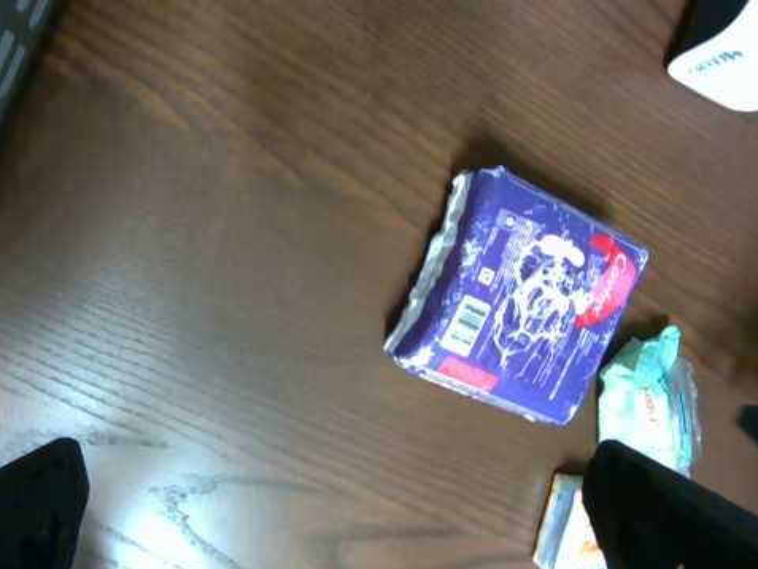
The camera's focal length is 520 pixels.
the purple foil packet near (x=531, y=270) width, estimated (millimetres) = 125
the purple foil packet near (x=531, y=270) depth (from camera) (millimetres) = 300
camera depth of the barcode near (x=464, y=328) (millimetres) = 296
